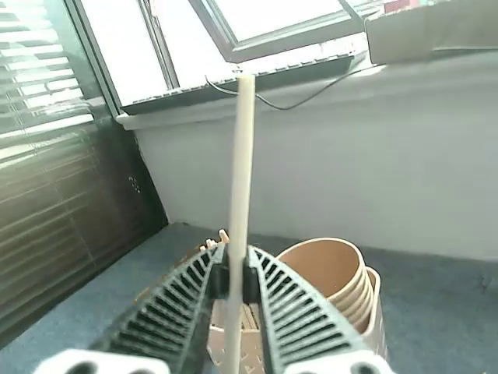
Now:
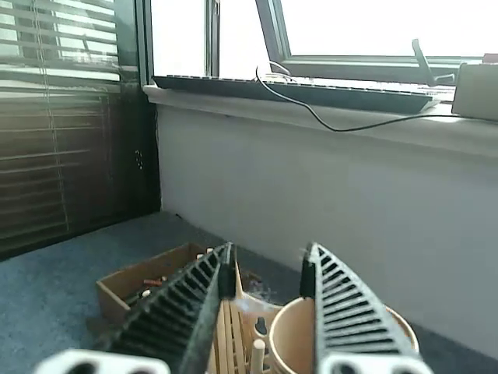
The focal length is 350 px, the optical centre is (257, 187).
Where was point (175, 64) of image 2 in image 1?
[136, 88]
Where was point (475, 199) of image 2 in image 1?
[416, 127]
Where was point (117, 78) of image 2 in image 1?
[90, 118]
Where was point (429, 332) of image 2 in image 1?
[419, 246]
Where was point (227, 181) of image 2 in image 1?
[216, 177]
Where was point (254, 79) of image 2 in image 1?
[207, 84]
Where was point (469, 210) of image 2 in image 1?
[415, 138]
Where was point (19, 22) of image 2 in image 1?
out of view
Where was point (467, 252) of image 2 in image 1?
[425, 172]
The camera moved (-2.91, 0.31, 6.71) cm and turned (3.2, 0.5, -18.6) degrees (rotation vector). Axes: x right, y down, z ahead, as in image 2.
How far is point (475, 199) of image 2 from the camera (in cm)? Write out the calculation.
In image 1: (416, 127)
Lens distortion: small
Corrected for the turn = (416, 127) rotated by (-3.2, -0.5, 18.6) degrees = (419, 200)
Parallax in x = 419 - 475 = -56 px
Pixels from centre = 419 - 257 = 162 px
Depth = (focal length * move right - pixels from centre * move ahead) / parallax = (350 * (-2.91) - 162 * 6.71) / (-56) = (-1018.5 - 1087.02) / (-56) = -2105.52 / (-56) = 37.6 cm
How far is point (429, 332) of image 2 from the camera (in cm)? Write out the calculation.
In image 1: (419, 246)
Lens distortion: small
Corrected for the turn = (419, 246) rotated by (-3.2, -0.5, 18.6) degrees = (387, 315)
Parallax in x = 387 - 429 = -42 px
Pixels from centre = 387 - 257 = 130 px
Depth = (focal length * move right - pixels from centre * move ahead) / parallax = (350 * (-2.91) - 130 * 6.71) / (-42) = (-1018.5 - 872.3) / (-42) = -1890.8 / (-42) = 45.0 cm
